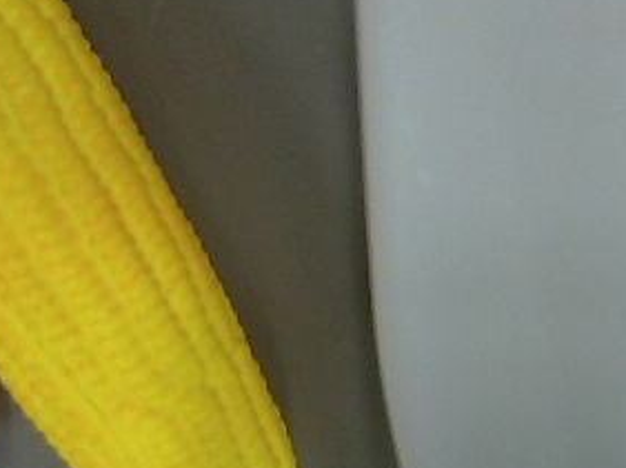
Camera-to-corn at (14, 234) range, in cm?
20.3 cm

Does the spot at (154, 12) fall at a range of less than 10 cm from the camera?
no

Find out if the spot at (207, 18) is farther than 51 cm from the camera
no

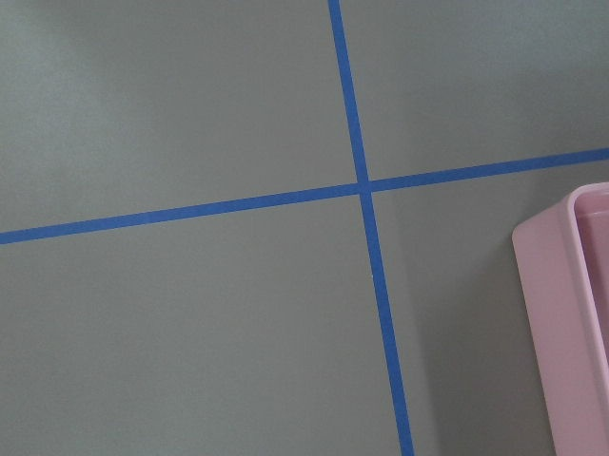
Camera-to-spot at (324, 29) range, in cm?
40.0 cm

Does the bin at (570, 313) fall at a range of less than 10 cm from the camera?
no

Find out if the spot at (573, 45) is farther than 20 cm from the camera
yes

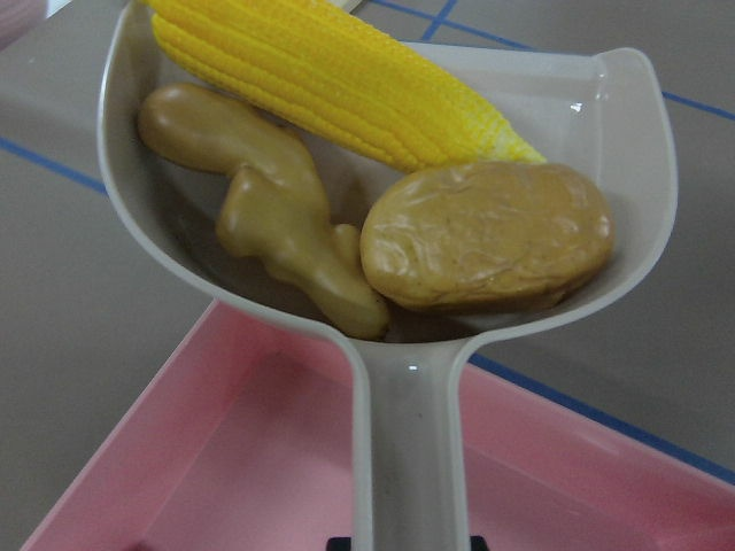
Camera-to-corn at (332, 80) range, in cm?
18.9 cm

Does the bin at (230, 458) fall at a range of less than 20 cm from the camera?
no

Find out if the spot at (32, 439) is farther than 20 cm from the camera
yes

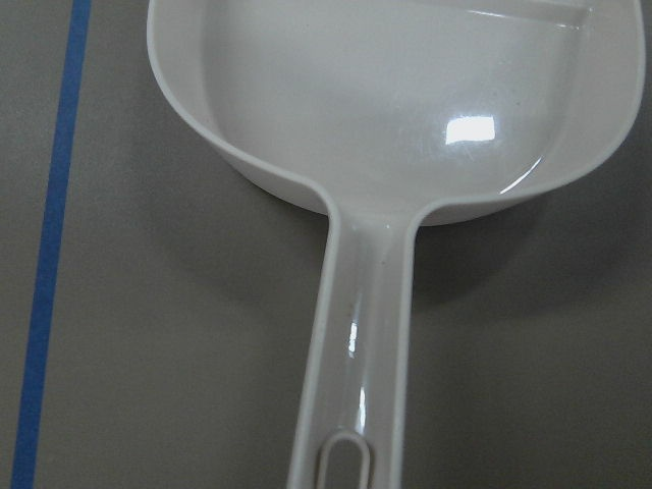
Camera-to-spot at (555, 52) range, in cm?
25.8 cm

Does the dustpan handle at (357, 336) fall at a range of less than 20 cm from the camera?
yes

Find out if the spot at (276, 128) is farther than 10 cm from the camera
yes

